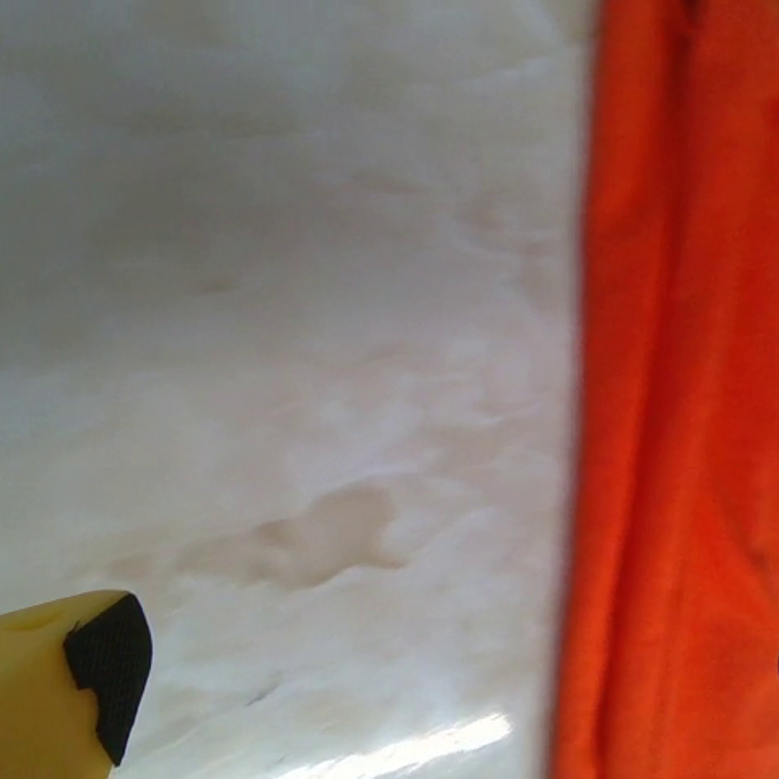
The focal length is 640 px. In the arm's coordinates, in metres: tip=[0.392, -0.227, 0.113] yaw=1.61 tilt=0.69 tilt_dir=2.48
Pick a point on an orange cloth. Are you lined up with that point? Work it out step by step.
Orange cloth: at (740, 182)
Spot straight below the gripper: (300, 532)
Error right in the picture ~ 0.150 m
Error up in the picture ~ 0.119 m
Picture right, in the arm's axes = (cos(yaw), sin(yaw)) = (cos(1.61), sin(1.61)) = (-0.039, 0.999)
Picture up, in the arm's axes = (-sin(yaw), cos(yaw)) = (-0.999, -0.039)
Move = error right * picture right + error up * picture up = 0.150 * (-0.039, 0.999) + 0.119 * (-0.999, -0.039) = (-0.125, 0.145) m
New position = tip + move = (0.392, -0.227) + (-0.125, 0.145) = (0.267, -0.082) m
Length of the move = sqrt((-0.125)**2 + 0.145**2) = 0.191 m
Lined up (within 0.02 m)? 0.191 >= 0.02, so no
